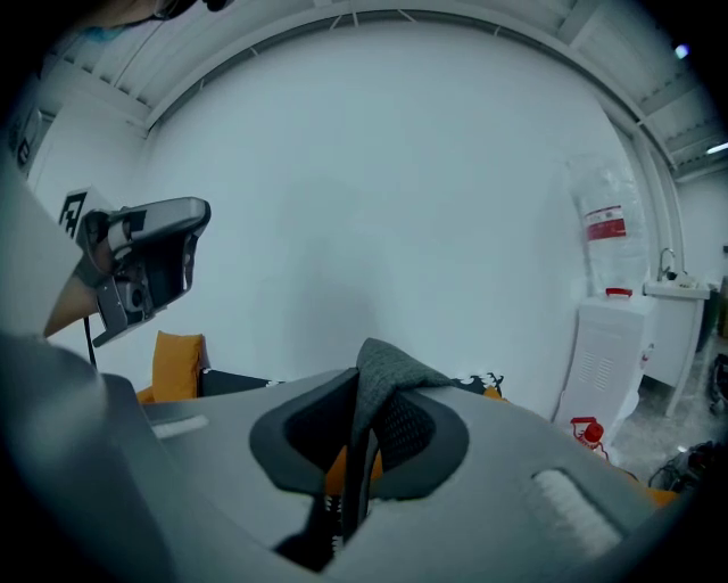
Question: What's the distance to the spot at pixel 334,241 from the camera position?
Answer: Roughly 502 mm

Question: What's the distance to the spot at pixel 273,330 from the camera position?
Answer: Roughly 535 mm

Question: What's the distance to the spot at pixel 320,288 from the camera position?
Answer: Roughly 512 mm

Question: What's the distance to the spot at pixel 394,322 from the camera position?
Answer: Roughly 490 mm

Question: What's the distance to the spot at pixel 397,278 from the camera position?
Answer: Roughly 484 mm

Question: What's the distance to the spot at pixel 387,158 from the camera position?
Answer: Roughly 469 mm

